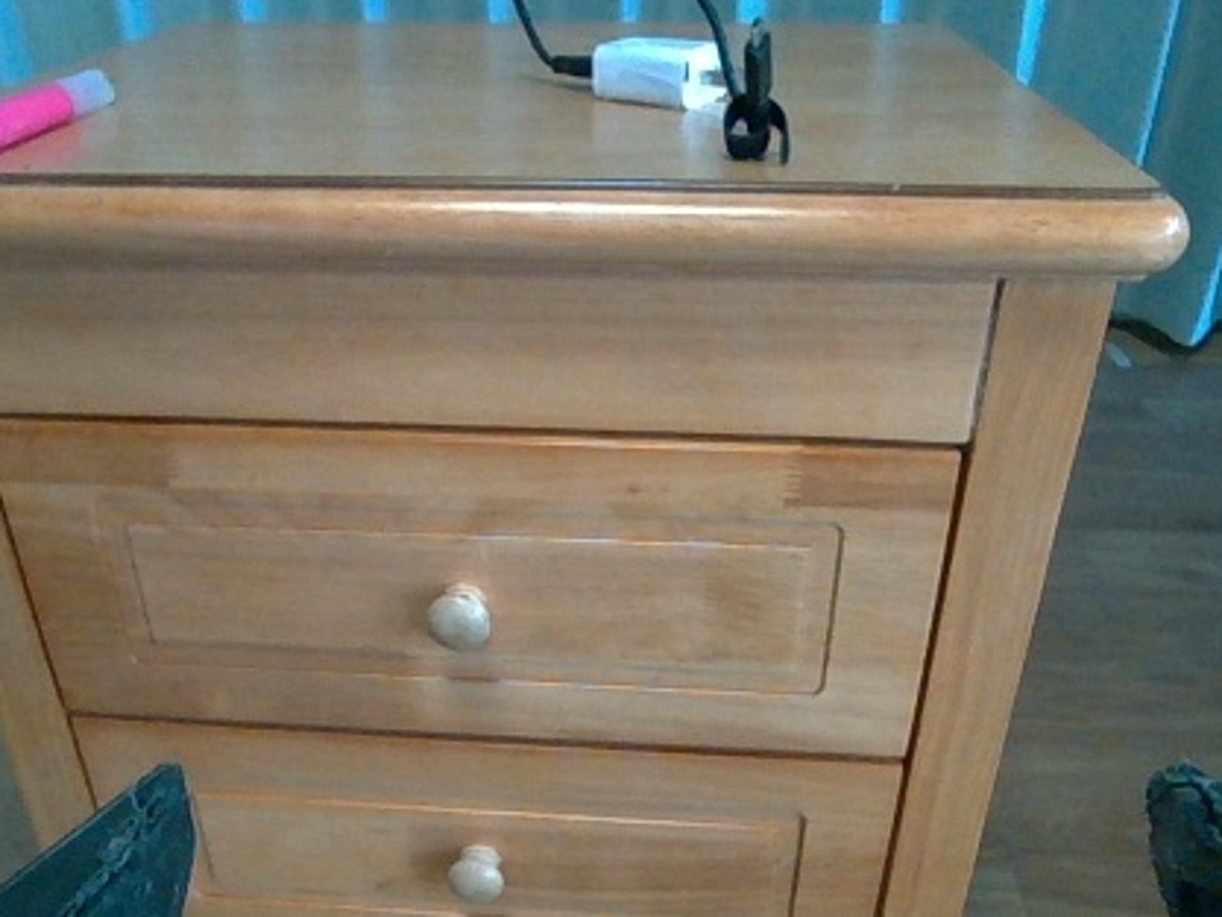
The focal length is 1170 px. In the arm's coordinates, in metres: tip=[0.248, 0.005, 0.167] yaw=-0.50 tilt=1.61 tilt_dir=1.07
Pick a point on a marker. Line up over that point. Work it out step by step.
Marker: at (4, 118)
Where the gripper would land: below the picture
Gap right in the picture ≈ -0.213 m
Gap up in the picture ≈ 0.374 m
Picture right, in the arm's axes = (cos(yaw), sin(yaw)) = (cos(-0.50), sin(-0.50)) = (0.878, -0.479)
Picture up, in the arm's axes = (-sin(yaw), cos(yaw)) = (0.479, 0.878)
Move = gap right × picture right + gap up × picture up = -0.213 × (0.878, -0.479) + 0.374 × (0.479, 0.878) = (-0.008, 0.430) m
New position = tip + move = (0.248, 0.005) + (-0.008, 0.430) = (0.240, 0.435) m
Distance to move = √((-0.008)² + 0.430²) = 0.430 m
Lined up to begin with (within 0.02 m)? 0.430 ≥ 0.02, so no
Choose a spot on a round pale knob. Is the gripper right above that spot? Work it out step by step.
Round pale knob: at (458, 619)
Where the gripper would land: below the picture
Gap right in the picture ≈ -0.051 m
Gap up in the picture ≈ 0.304 m
Picture right, in the arm's axes = (cos(yaw), sin(yaw)) = (cos(-0.50), sin(-0.50)) = (0.878, -0.479)
Picture up, in the arm's axes = (-sin(yaw), cos(yaw)) = (0.479, 0.878)
Move = gap right × picture right + gap up × picture up = -0.051 × (0.878, -0.479) + 0.304 × (0.479, 0.878) = (0.101, 0.291) m
New position = tip + move = (0.248, 0.005) + (0.101, 0.291) = (0.349, 0.296) m
Distance to move = √(0.101² + 0.291²) = 0.308 m
Lined up (within 0.02 m)? 0.308 ≥ 0.02, so no
